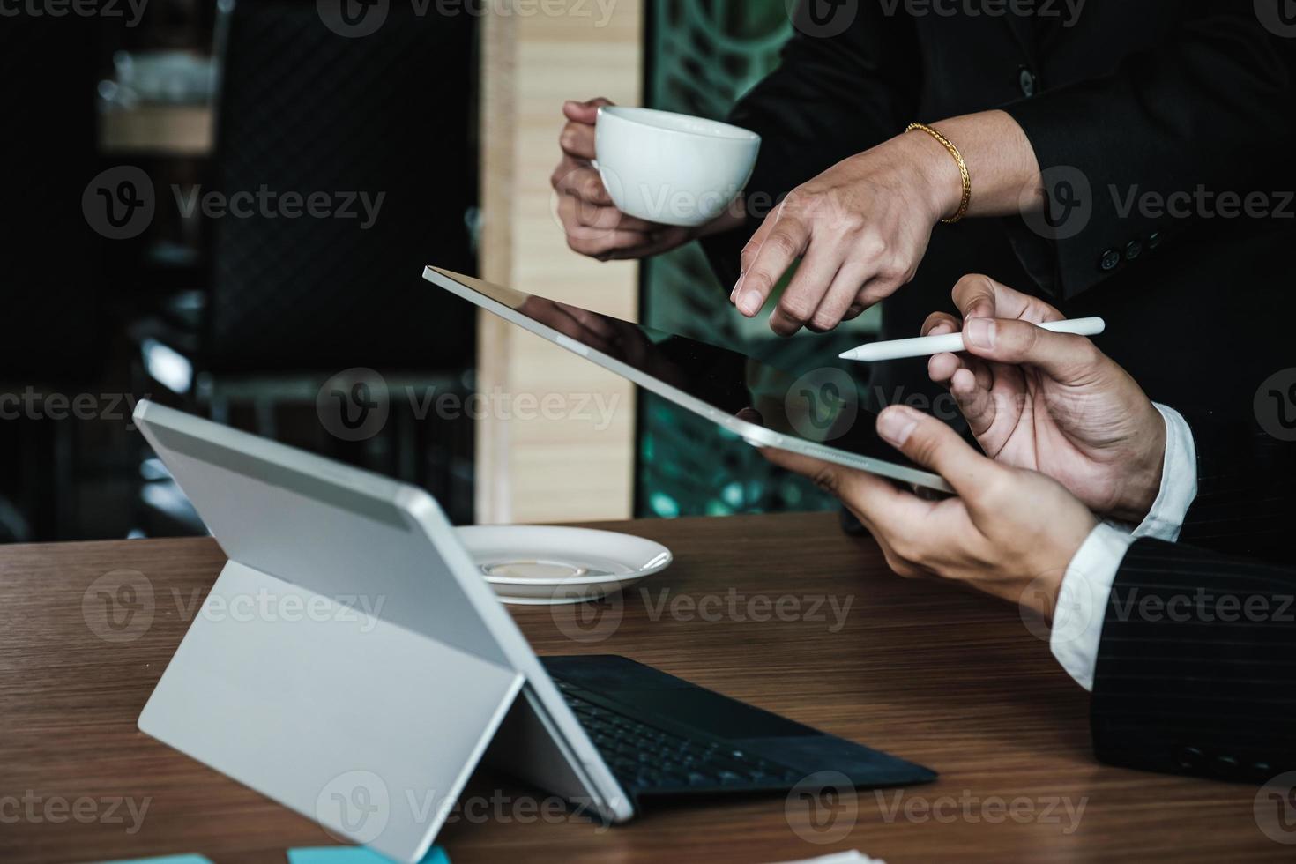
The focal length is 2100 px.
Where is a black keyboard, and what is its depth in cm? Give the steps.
Location: (670, 753)
Opposite edges: (554, 681), (789, 786)
Span in the image = sqrt((789 - 554)**2 + (786 - 681)**2) = 257 px
Actual span ~ 11.4 cm
Distance from the camera = focal length * actual span / span in the image = 2100 * 11.4 / 257 = 93.2 cm
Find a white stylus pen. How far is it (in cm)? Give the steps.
Location: (954, 344)
Opposite edges: (840, 356), (1105, 323)
Span in the image = sqrt((1105 - 840)**2 + (356 - 323)**2) = 267 px
Actual span ~ 14.1 cm
Distance from the camera = focal length * actual span / span in the image = 2100 * 14.1 / 267 = 110.9 cm
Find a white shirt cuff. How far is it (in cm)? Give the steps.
Location: (1086, 601)
Opposite edges: (1068, 674), (1107, 522)
Span in the image = sqrt((1107 - 1068)**2 + (674 - 522)**2) = 157 px
Actual span ~ 7.3 cm
Distance from the camera = focal length * actual span / span in the image = 2100 * 7.3 / 157 = 97.6 cm
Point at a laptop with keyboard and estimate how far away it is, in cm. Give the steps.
Location: (703, 737)
Opposite edges: (545, 667), (934, 776)
Span in the image = sqrt((934 - 545)**2 + (776 - 667)**2) = 404 px
Actual span ~ 18.3 cm
Distance from the camera = focal length * actual span / span in the image = 2100 * 18.3 / 404 = 95.1 cm
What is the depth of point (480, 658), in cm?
86.5
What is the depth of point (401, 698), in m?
0.885
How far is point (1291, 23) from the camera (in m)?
1.319
